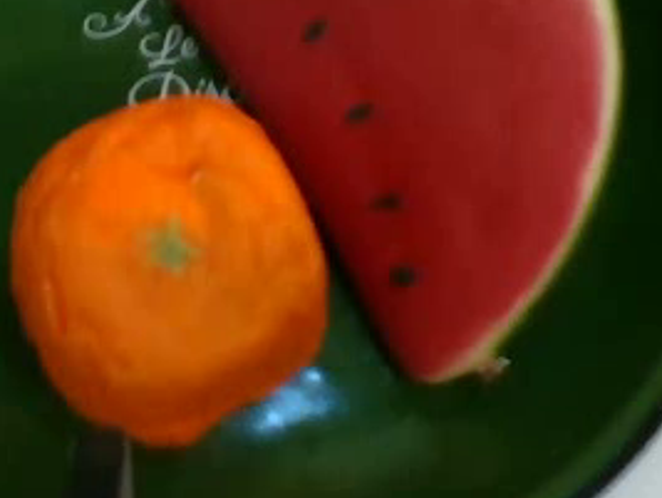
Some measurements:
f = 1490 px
What is the distance between the camera and the point at (x=601, y=296)? I need it in mm. Tell me briefly.
=> Maybe 309 millimetres.
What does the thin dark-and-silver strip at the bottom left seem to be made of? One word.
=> Metal
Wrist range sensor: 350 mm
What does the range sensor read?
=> 350 mm
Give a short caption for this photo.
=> Orange and watermelon slice on green
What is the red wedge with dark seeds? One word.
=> Watermelon
